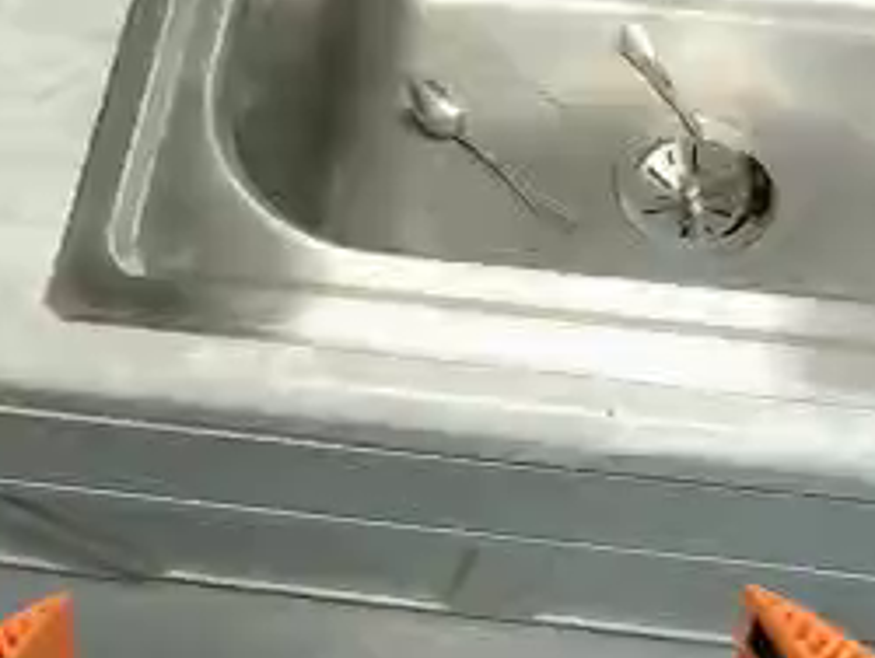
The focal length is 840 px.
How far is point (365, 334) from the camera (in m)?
0.328
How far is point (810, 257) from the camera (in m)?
0.558
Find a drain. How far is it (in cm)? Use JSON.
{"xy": [698, 197], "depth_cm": 57.5}
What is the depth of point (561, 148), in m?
0.587
